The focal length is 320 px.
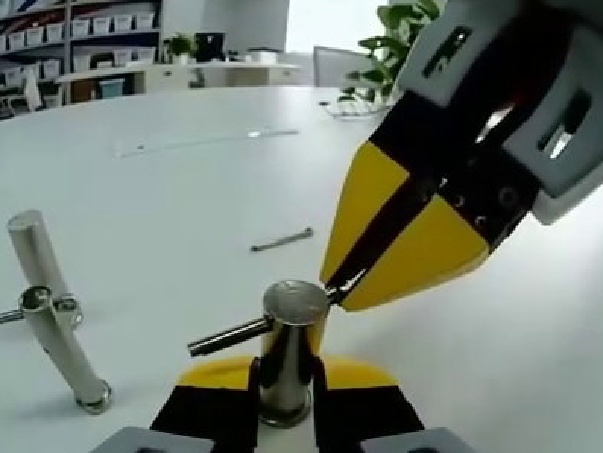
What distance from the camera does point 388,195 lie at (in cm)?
9.5

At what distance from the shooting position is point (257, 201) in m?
0.286

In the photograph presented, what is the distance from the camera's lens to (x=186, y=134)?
1.487 ft

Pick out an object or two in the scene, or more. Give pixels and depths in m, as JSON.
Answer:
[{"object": "metal pin", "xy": [290, 319], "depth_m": 0.090}]

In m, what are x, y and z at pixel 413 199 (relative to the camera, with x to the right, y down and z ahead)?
(0.035, -0.008, 0.097)

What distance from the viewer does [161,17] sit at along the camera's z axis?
12.643ft

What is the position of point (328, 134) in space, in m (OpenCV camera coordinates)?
(0.047, -0.155, 0.528)

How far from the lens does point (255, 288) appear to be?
18.8 cm

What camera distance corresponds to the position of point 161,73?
7.713 feet

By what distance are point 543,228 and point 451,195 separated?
340mm

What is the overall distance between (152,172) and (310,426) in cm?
30.1

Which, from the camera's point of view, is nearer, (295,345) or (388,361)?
(295,345)

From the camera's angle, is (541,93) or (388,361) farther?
(388,361)

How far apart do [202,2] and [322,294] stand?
574.2 cm

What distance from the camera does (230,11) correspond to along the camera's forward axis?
15.048 feet

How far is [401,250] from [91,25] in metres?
5.218

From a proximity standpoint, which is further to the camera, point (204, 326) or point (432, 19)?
point (432, 19)

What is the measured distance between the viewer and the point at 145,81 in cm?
229.9
